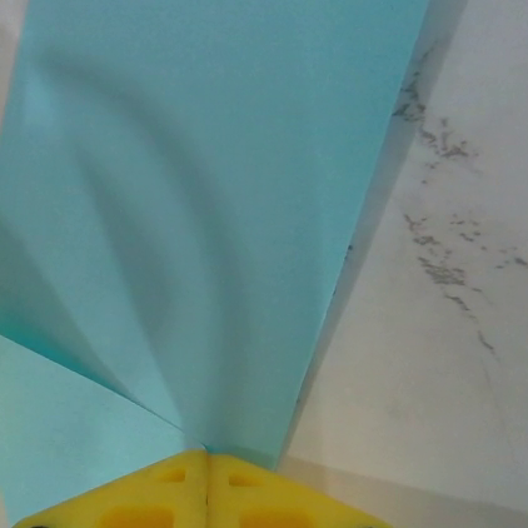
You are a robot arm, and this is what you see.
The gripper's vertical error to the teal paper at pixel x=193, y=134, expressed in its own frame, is 59 mm up.
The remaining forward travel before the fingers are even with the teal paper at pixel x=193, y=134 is 33 mm.
